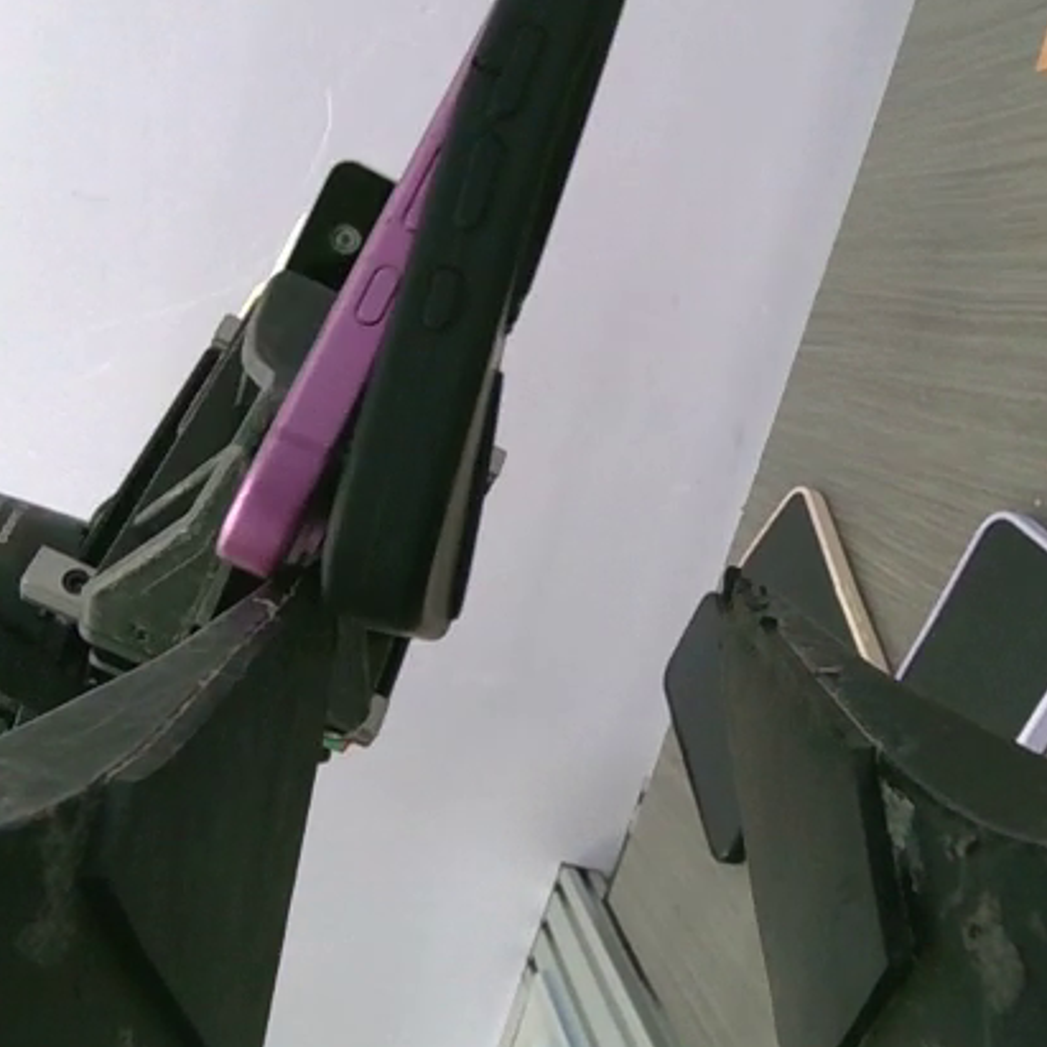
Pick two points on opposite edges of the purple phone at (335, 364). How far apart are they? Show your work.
True span ≈ 5.9 cm
Opposite edges: (241, 569), (455, 107)
Apparent span = √((455 - 241)² + (569 - 107)²) = 509 px
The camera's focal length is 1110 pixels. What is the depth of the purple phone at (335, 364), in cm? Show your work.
Depth = focal length × true span / apparent span = 1110 × 5.9 / 509 = 12.9 cm
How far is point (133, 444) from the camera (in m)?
0.66
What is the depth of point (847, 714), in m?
0.10
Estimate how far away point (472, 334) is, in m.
0.12
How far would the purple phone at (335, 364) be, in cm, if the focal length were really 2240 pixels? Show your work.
Depth = focal length × true span / apparent span = 2240 × 5.9 / 509 = 26.0 cm
